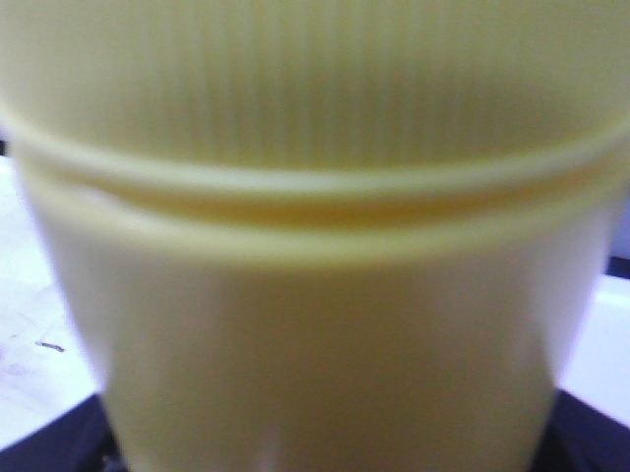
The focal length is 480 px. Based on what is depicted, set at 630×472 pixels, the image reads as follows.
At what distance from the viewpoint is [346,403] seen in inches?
2.94

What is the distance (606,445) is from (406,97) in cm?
13.0

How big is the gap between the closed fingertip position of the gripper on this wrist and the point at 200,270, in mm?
49

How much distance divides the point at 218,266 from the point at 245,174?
4.7 cm

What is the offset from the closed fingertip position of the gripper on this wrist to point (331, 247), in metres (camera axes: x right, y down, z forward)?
(0.004, -0.024, 0.060)

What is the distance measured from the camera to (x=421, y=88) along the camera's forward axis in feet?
0.55

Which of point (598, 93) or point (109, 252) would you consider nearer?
point (109, 252)

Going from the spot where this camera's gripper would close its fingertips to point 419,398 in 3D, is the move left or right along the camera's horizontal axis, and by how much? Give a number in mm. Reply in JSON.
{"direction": "right", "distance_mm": 19}

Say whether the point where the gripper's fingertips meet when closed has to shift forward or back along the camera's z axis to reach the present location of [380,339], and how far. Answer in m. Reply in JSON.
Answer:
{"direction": "back", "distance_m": 0.019}

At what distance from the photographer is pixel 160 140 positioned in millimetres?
180

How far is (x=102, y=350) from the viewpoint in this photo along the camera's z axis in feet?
0.40

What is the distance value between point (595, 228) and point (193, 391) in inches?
6.91

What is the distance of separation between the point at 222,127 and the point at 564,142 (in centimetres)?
16.8

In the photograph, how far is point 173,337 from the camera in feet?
0.39

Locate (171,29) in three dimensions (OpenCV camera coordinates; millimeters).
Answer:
(-49, -68, 169)

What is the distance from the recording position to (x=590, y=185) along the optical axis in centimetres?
24.7

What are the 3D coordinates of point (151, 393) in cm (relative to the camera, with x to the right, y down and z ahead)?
(-2.7, 2.9, 8.3)

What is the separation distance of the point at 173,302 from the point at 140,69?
8.8 cm

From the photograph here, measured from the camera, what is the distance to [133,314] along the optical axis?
14.1cm

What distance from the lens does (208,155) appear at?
18.2 cm

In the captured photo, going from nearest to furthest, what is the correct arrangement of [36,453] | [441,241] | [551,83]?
1. [36,453]
2. [441,241]
3. [551,83]

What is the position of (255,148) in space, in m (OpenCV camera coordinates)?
(-0.021, -0.028, 0.180)

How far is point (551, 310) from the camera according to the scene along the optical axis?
143 mm

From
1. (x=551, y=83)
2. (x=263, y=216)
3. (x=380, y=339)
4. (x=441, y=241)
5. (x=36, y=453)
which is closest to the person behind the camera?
(x=36, y=453)

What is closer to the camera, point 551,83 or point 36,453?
point 36,453

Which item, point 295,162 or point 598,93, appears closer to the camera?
point 295,162

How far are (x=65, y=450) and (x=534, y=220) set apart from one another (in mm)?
167
